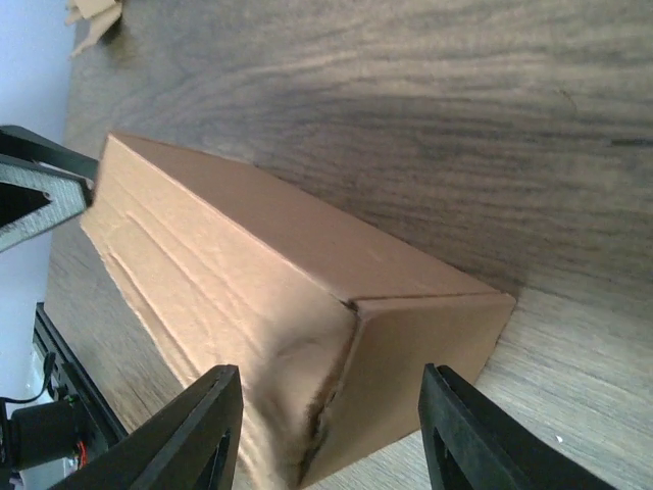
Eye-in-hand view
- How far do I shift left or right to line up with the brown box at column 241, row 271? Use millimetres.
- left: 25 millimetres
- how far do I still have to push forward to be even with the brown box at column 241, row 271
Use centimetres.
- 2.5 centimetres
